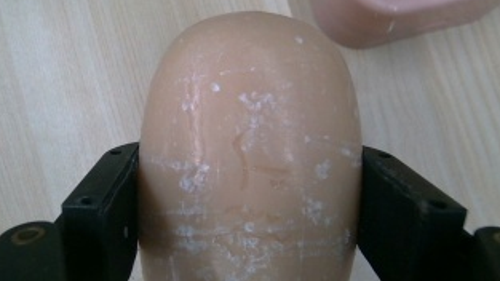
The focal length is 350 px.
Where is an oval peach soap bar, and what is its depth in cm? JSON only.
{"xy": [250, 173], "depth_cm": 6.7}
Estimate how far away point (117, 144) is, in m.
0.156
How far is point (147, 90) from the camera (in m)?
0.157
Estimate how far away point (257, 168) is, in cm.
6.7
